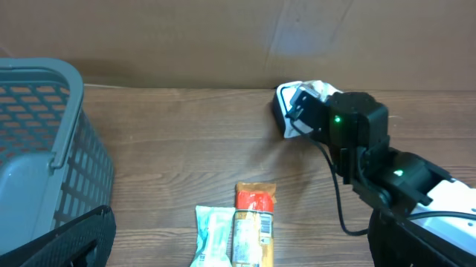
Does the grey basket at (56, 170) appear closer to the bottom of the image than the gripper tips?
no
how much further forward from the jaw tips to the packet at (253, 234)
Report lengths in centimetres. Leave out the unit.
28.4
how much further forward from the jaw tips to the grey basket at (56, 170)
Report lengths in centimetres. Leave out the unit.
17.7
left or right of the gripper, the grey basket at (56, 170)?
left
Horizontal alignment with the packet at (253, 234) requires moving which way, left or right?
right
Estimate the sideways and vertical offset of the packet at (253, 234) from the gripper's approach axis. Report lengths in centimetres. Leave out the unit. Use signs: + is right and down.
(2.9, 33.3)
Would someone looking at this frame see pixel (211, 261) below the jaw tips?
yes
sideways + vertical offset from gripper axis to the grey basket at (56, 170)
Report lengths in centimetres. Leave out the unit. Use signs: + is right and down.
(-22.9, 10.0)
